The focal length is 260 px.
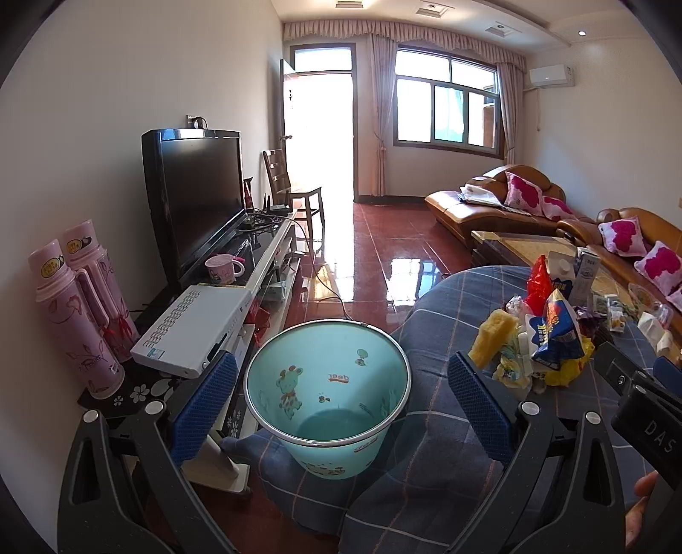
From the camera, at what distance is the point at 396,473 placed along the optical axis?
23.6 cm

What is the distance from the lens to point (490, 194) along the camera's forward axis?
2233mm

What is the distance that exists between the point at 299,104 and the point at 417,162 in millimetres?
1801

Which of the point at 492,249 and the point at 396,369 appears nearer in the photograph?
the point at 396,369

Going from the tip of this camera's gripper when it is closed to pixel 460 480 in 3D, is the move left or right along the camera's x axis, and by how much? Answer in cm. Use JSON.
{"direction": "right", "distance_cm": 11.9}

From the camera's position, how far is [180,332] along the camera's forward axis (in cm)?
55.1

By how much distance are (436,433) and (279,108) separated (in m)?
3.21

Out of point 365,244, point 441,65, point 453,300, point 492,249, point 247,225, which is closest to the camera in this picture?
point 453,300

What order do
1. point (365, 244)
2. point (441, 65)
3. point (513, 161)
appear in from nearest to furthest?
point (365, 244), point (441, 65), point (513, 161)

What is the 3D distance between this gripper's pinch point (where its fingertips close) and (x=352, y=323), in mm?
287

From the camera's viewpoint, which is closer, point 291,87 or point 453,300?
point 453,300

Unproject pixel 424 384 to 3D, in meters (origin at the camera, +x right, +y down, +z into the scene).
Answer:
(0.101, 0.127, 0.293)

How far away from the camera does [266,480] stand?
367mm

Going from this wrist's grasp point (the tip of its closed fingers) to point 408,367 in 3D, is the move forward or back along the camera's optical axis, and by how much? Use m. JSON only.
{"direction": "forward", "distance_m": 0.195}

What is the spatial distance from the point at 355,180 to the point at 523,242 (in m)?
2.73

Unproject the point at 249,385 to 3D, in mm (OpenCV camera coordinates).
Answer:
(-123, 141, 317)

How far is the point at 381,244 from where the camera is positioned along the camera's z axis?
231.9 cm

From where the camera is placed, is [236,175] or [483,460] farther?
[236,175]

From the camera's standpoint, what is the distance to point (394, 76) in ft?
8.80

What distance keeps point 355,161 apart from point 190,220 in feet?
9.99

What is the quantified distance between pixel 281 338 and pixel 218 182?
0.88 metres

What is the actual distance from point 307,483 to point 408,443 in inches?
9.01

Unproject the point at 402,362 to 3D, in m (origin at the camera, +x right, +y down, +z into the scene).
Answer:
(0.083, 0.112, 0.340)

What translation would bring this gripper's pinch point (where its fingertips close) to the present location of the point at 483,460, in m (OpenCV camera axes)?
(0.144, 0.147, 0.059)

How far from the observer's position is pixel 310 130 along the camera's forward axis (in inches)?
125.15

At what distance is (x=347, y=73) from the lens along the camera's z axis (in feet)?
9.01

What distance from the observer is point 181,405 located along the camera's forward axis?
0.07 metres
